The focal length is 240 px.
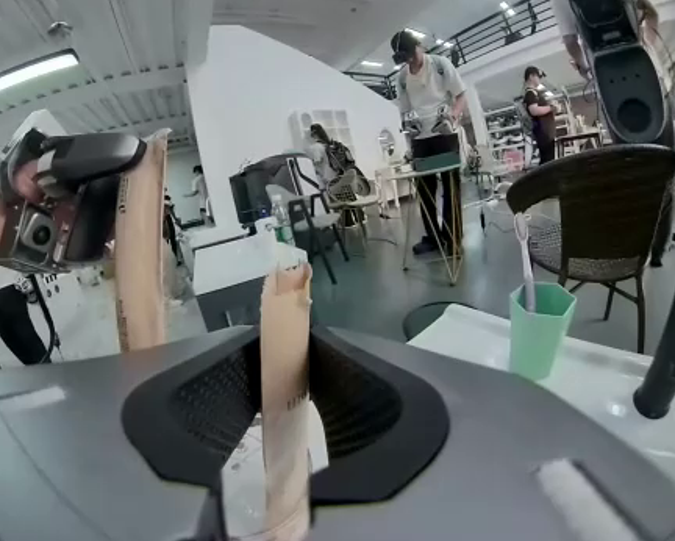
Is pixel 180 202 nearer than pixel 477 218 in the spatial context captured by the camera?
No

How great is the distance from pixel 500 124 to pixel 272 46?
15.059ft

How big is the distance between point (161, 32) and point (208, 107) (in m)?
0.934

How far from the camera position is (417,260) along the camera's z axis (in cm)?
179.5

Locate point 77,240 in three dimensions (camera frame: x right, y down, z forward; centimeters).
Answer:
(-22.8, -1.3, 13.6)

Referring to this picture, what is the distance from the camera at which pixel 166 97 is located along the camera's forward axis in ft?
7.484

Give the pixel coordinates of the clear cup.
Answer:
(252, 524)

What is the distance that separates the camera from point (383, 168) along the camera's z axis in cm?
364.8

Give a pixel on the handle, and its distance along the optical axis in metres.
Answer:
(285, 399), 0.098 metres

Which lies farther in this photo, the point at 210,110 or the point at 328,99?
the point at 328,99

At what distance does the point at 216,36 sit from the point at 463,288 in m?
3.845

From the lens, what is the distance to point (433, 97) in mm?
1266

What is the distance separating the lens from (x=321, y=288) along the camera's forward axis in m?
1.681

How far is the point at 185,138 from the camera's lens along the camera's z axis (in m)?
3.266

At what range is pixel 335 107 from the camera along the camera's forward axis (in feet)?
10.134

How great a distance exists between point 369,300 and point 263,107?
268.0 cm

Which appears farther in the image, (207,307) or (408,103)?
(408,103)

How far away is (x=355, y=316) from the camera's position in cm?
130.1

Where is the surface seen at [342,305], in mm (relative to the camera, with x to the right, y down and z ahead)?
(33, 205, 1426)
